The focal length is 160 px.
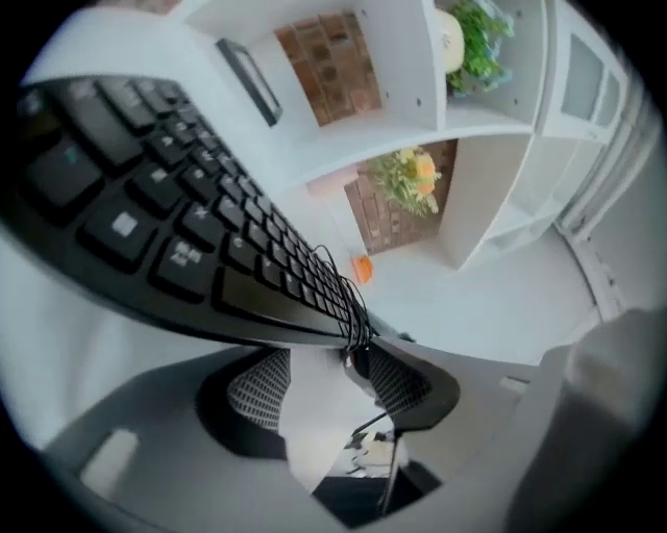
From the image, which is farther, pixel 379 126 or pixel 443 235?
pixel 443 235

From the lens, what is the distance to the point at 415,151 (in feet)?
0.893

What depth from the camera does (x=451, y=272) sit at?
699 mm

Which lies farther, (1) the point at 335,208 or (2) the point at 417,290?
(2) the point at 417,290

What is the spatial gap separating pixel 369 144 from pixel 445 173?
0.605 m

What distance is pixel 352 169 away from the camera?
33.9cm

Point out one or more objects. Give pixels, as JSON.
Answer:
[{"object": "black keyboard", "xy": [156, 224]}, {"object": "bundled black cable", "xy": [348, 302]}]

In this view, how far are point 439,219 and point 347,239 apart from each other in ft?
1.948

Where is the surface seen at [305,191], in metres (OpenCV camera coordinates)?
(-0.066, -0.168, 0.343)

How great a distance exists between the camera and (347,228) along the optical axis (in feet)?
2.125

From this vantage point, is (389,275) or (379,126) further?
(389,275)

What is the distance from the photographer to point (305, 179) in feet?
0.700

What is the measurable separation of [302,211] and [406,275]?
2.219 ft

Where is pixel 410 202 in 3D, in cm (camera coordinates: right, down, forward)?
(16.2, -13.0, 30.6)

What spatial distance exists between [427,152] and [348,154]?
50.5 cm

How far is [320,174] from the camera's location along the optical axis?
0.687ft

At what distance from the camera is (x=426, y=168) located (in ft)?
0.811

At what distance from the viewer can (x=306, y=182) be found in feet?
1.148
